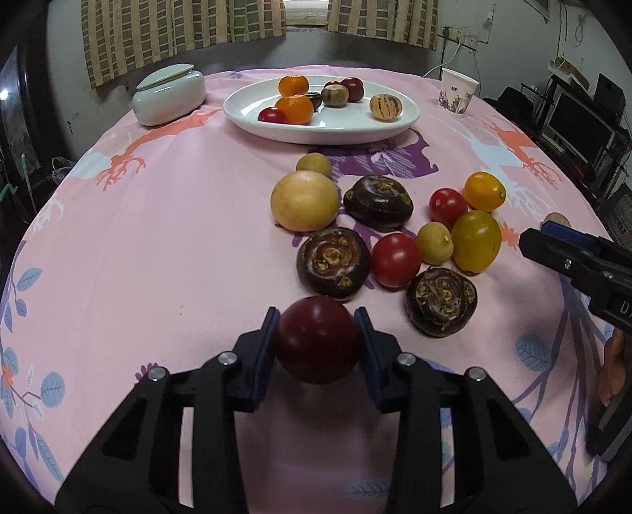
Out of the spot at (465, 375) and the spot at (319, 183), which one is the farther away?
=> The spot at (319, 183)
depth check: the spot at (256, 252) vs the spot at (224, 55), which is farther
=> The spot at (224, 55)
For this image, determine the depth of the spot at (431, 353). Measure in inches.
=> Approx. 4.5 inches
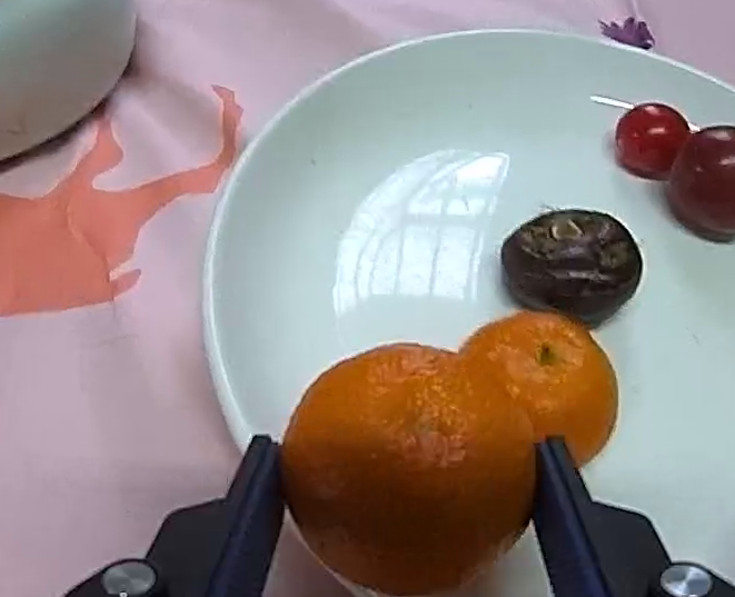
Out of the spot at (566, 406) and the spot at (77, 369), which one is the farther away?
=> The spot at (77, 369)
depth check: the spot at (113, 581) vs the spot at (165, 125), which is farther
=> The spot at (165, 125)
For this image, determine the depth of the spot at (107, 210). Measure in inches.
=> Approx. 9.1 inches
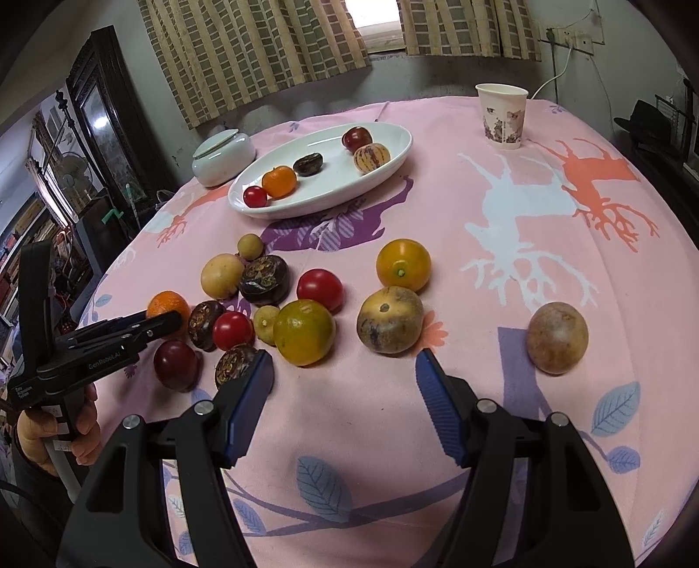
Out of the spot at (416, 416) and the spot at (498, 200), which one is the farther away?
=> The spot at (498, 200)
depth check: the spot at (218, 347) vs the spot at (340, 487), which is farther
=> The spot at (218, 347)
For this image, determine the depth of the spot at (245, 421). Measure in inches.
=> Approx. 3.1 inches
